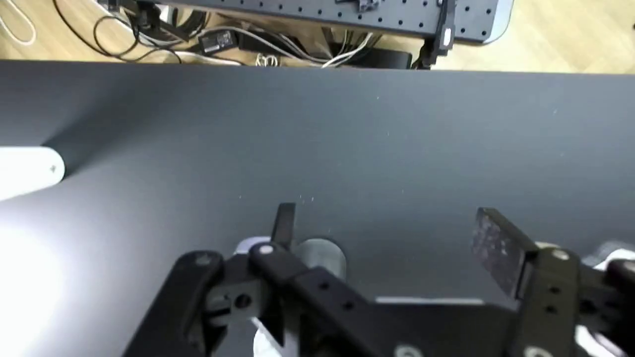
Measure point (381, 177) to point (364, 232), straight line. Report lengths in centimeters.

Roughly 9.5 centimeters.

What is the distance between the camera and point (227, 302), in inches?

Roughly 4.4 inches.

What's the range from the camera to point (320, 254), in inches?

Roughly 22.0 inches.

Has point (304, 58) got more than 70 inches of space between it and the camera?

Nope.

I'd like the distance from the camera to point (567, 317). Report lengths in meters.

Roughly 0.083 meters.

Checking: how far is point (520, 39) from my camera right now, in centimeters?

Roughly 124.6 centimeters.

